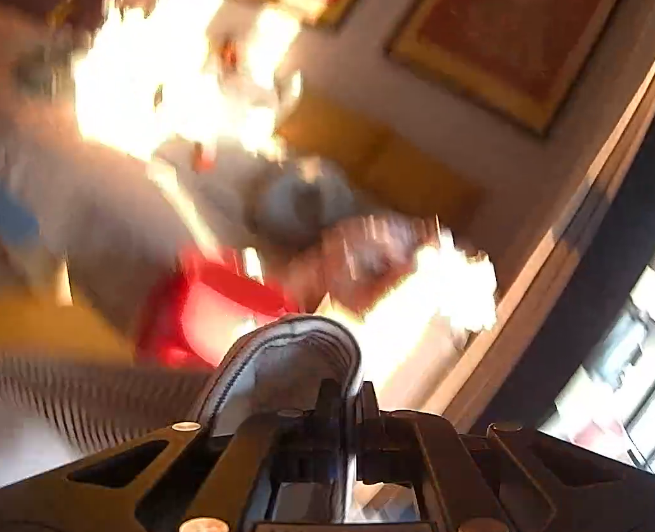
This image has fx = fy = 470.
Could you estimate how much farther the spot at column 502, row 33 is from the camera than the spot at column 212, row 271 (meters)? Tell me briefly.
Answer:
by 0.79 metres
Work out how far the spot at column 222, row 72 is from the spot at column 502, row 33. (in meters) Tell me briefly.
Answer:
Around 1.09 metres, point to point.
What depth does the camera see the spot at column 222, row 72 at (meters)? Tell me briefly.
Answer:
Approximately 1.77 metres.
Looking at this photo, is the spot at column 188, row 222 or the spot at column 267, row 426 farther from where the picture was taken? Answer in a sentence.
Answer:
That would be the spot at column 188, row 222.
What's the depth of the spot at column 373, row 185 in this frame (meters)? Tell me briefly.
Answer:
Around 1.59 metres.
